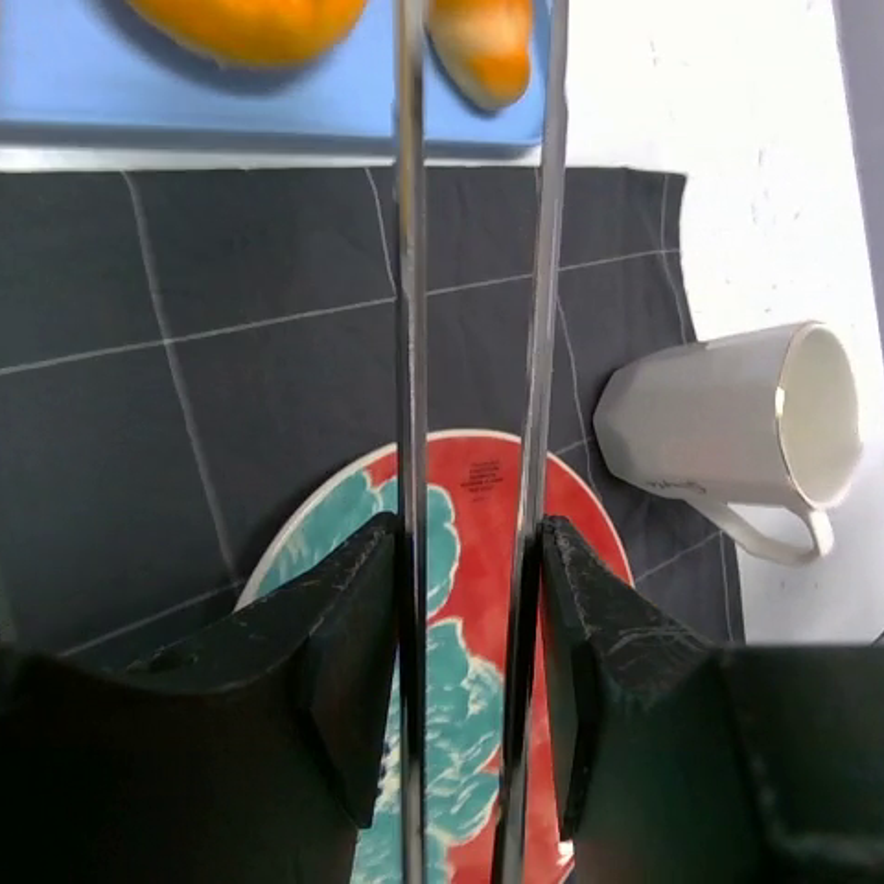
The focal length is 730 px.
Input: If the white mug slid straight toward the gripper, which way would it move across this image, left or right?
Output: left
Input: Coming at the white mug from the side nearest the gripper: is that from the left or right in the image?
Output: left
